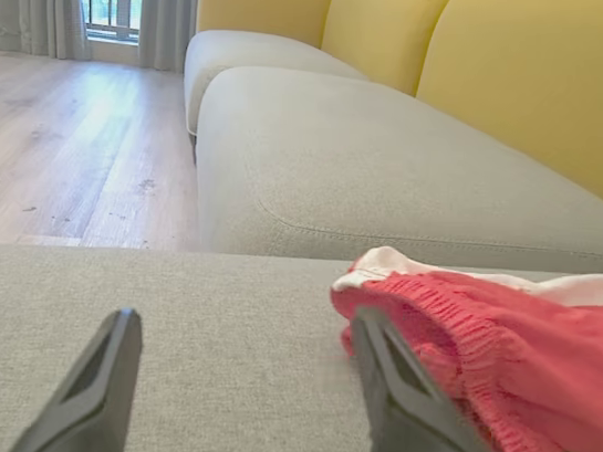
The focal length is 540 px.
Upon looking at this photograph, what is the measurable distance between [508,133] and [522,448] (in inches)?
41.33

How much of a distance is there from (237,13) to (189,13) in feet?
2.919

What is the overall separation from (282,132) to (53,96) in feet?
6.280

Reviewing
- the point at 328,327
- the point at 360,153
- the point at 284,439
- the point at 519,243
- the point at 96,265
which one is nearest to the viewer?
the point at 284,439

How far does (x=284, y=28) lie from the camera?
2.688 m

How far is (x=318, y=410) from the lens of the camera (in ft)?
0.775

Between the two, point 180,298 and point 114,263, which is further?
point 114,263

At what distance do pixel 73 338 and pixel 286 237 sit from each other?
34.2 centimetres

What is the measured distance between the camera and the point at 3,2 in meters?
3.192

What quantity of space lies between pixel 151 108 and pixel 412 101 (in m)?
1.487

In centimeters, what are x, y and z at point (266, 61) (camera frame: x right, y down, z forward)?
(-11.2, -49.6, 168.9)

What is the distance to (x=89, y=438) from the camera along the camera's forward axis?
7.2cm

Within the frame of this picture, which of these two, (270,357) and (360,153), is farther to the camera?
(360,153)

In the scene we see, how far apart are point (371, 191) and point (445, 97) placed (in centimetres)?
93.0

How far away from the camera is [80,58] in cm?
337.1

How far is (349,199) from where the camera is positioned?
62.5 centimetres

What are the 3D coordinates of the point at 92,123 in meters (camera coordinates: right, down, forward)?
(-0.804, -0.398, 2.055)

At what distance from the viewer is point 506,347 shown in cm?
23.9

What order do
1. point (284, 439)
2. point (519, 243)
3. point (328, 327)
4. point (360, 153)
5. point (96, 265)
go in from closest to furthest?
point (284, 439) < point (328, 327) < point (96, 265) < point (519, 243) < point (360, 153)

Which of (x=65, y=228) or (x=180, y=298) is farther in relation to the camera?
(x=65, y=228)

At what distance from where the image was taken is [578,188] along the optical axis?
837mm

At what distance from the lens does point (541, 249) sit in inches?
25.16

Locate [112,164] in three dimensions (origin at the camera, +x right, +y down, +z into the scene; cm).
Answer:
(-59.6, -19.7, 167.8)
